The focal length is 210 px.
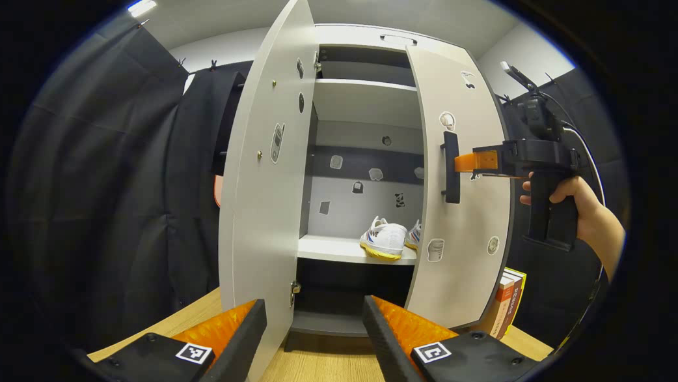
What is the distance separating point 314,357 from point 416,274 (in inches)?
14.53

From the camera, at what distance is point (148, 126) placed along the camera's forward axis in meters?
0.588

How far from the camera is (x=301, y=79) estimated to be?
0.335 m

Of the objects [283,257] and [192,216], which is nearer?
[283,257]

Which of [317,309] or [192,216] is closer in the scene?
[317,309]

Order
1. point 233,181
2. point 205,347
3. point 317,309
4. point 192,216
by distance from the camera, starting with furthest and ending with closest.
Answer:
point 192,216 > point 317,309 > point 233,181 > point 205,347

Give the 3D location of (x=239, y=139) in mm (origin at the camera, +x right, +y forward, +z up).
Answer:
(-83, 158, 52)

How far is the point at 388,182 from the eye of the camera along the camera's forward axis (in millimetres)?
684

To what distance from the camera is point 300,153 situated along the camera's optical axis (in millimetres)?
386

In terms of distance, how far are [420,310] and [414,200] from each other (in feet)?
1.398

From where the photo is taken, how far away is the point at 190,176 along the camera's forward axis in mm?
801

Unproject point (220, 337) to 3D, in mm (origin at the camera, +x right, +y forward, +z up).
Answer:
(-61, 71, -88)

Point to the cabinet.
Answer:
(364,40)

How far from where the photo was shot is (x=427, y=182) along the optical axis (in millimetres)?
370

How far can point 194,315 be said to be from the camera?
36.9 centimetres

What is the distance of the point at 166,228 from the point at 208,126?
1.940 ft

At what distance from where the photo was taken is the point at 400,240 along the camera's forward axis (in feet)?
1.208

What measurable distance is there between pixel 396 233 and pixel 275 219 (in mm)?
225
